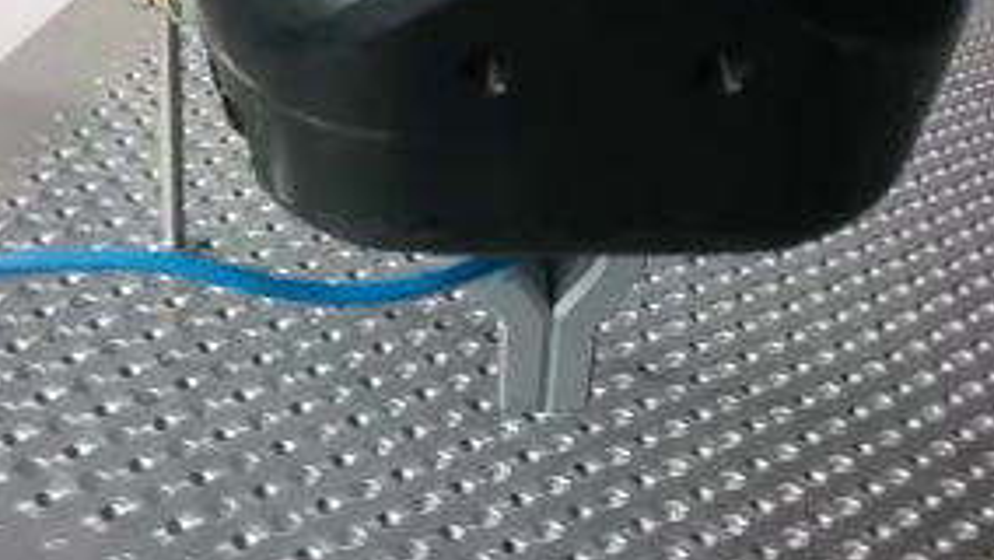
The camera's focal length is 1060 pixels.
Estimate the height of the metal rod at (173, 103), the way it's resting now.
0.093 m.
